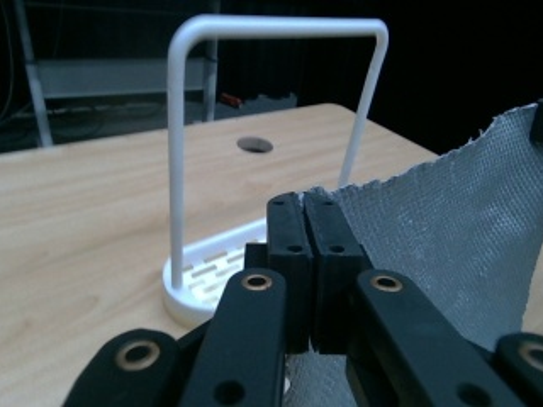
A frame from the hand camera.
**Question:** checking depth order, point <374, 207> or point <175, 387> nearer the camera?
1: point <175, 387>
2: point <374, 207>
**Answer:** 1: point <175, 387>

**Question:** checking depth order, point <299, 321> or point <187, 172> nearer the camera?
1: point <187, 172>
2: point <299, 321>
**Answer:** 2: point <299, 321>

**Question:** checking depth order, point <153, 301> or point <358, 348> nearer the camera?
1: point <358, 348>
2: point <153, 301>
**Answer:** 1: point <358, 348>

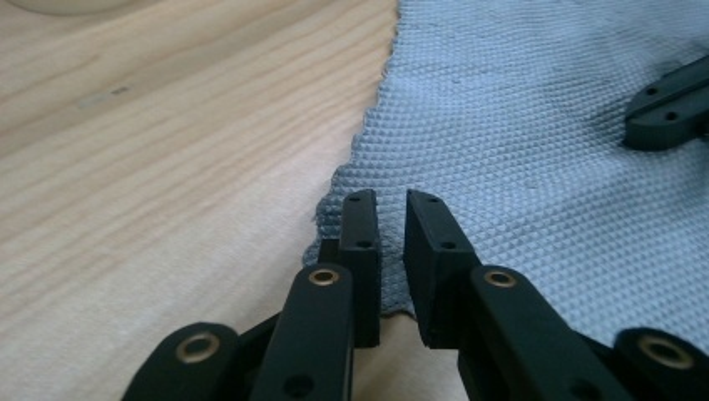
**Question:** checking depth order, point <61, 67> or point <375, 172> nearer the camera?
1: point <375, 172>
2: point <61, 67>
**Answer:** 1: point <375, 172>

